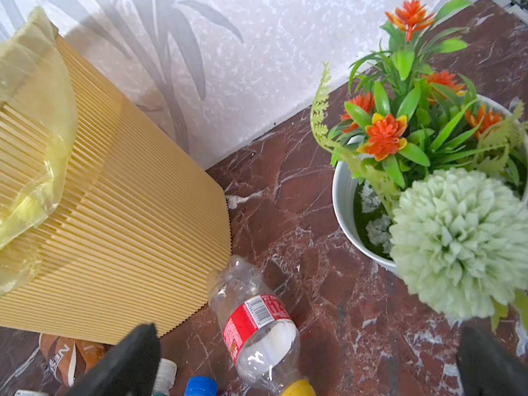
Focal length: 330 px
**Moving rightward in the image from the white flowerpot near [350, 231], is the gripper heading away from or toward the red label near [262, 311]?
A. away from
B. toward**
A.

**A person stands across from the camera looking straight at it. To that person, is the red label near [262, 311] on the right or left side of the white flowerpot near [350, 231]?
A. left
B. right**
B.

